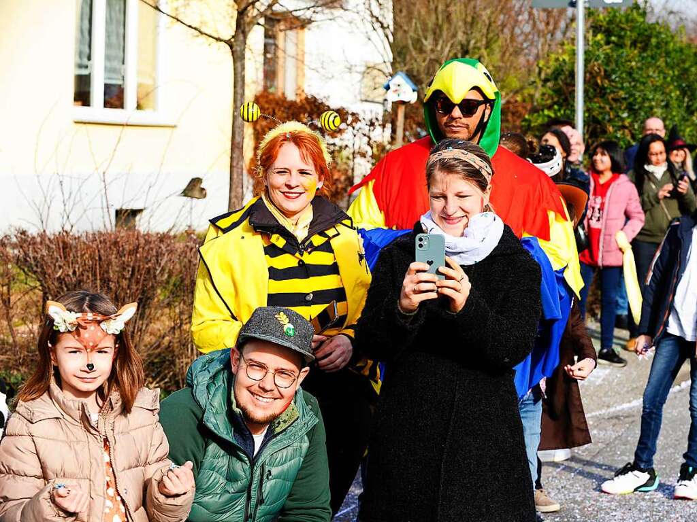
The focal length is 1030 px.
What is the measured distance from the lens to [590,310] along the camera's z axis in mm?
10938

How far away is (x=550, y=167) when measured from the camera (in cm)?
566

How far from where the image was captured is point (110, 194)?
11586 millimetres

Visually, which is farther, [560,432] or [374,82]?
[374,82]

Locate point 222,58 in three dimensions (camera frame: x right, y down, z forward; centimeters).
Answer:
(-169, -271, 1381)

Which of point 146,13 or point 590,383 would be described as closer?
point 590,383

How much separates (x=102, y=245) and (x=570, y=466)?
10.3ft

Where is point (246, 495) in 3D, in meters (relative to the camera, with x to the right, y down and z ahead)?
(-0.33, 0.76, 3.37)

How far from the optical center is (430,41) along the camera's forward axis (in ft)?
53.0

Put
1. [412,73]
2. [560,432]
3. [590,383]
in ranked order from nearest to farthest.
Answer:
1. [560,432]
2. [590,383]
3. [412,73]

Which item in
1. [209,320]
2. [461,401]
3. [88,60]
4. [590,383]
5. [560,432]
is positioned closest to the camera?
[461,401]

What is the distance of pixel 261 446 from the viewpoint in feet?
11.1

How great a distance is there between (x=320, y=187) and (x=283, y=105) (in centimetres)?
1090

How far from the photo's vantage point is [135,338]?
6113 mm

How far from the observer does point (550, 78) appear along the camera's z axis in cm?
1330

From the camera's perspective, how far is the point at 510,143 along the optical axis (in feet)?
17.5

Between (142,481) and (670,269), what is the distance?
3.74 meters

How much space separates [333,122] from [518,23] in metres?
16.7

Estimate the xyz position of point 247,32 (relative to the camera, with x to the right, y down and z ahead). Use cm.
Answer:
(-80, -182, 823)

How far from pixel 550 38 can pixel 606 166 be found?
1296 centimetres

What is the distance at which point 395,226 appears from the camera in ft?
14.0

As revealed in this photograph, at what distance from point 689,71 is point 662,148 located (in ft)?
21.5

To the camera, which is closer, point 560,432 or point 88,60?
point 560,432
